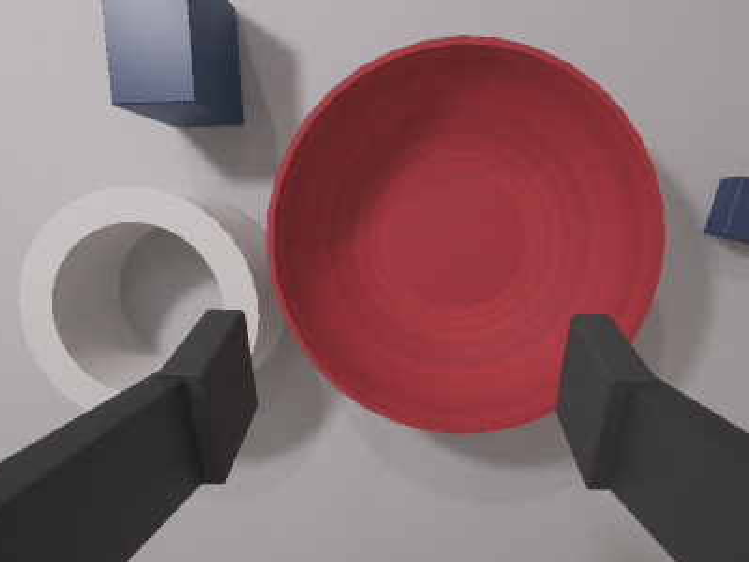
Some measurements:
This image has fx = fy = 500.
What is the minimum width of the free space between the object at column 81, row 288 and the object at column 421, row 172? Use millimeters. 7 millimeters.
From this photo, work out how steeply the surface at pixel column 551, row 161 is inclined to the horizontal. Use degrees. 40 deg.
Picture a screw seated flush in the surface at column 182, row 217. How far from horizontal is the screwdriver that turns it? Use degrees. 90 deg.
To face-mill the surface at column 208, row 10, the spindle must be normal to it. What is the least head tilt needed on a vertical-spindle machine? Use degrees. 90 deg.
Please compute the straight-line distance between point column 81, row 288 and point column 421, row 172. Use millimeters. 170 millimeters.
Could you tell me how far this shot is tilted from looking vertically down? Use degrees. 9 deg.
